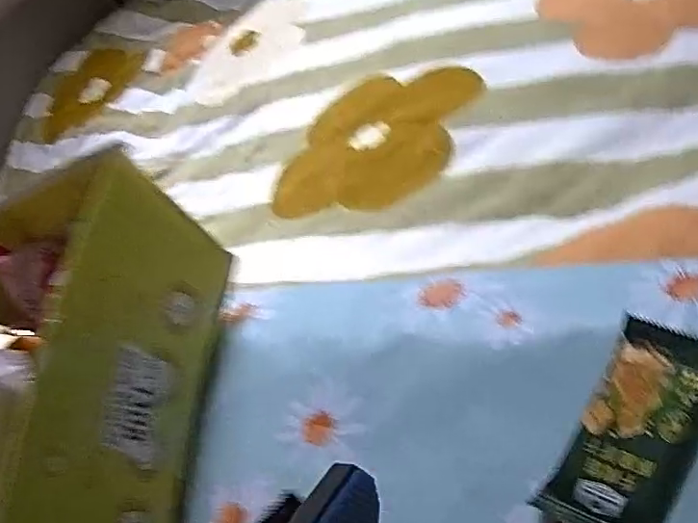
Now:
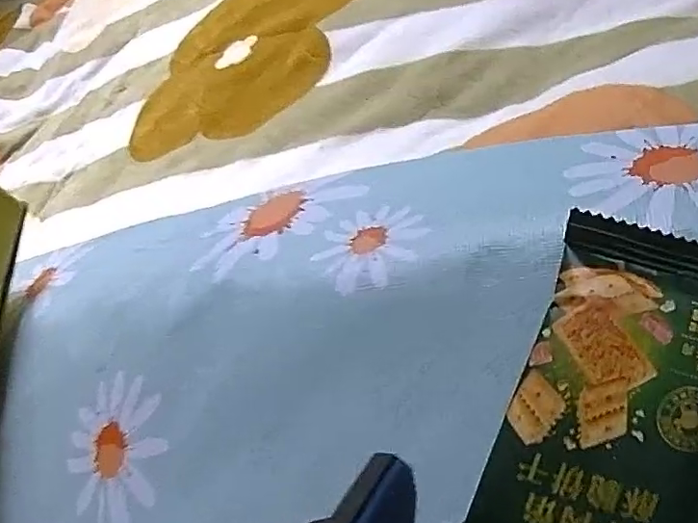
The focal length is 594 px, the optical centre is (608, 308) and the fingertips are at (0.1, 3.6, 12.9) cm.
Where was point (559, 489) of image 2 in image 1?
[604, 457]
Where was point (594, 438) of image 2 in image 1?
[625, 433]
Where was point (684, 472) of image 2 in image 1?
[670, 454]
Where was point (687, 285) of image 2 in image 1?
[684, 359]
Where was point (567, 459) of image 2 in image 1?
[610, 442]
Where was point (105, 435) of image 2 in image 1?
[316, 420]
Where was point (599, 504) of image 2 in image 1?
[624, 466]
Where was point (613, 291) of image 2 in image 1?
[644, 359]
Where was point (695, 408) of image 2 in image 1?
[678, 421]
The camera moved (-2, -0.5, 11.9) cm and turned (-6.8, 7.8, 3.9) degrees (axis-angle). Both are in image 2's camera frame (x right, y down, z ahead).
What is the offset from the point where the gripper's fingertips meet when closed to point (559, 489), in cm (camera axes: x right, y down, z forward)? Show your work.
Same point in image 1: (604, 457)
Lens distortion: small
Corrected for the turn = (604, 457) rotated by (6.8, -7.8, -3.9) degrees = (531, 388)
Disparity in y = 388 - 489 = -101 px
Pixels from centre = 388 - 308 = 80 px
Depth = (focal length · move down - pixels from centre · move ahead) / disparity = (594 · (-0.5) - 80 · 11.9) / (-101) = (-297 - 952) / (-101) = -1249 / (-101) = 12.4 cm
Right of the camera = (x - centre x) · depth / focal length = (559 - 608) · 12.4 / 594 = -1.0 cm
Down from the camera = (y - centre y) · depth / focal length = (489 - 308) · 12.4 / 594 = 3.8 cm
Offset = (right, down, depth) - fingertips = (-1.0, 3.8, 12.4) - (0.1, 3.6, 12.9) = (-1.1, 0.2, -0.5) cm
Between the fingers? yes
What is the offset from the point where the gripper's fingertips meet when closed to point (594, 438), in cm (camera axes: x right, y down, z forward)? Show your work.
Same point in image 1: (625, 433)
Lens distortion: small
Corrected for the turn = (625, 433) rotated by (6.8, -7.8, -3.9) degrees = (550, 363)
Disparity in y = 363 - 438 = -75 px
Pixels from centre = 363 - 308 = 55 px
Depth = (focal length · move down - pixels from centre · move ahead) / disparity = (594 · (-0.5) - 55 · 11.9) / (-75) = (-297 - 654.5) / (-75) = -951.5 / (-75) = 12.7 cm
Right of the camera = (x - centre x) · depth / focal length = (594 - 608) · 12.7 / 594 = -0.3 cm
Down from the camera = (y - centre y) · depth / focal length = (438 - 308) · 12.7 / 594 = 2.8 cm
Offset = (right, down, depth) - fingertips = (-0.3, 2.8, 12.7) - (0.1, 3.6, 12.9) = (-0.4, -0.8, -0.2) cm
Between the fingers? yes
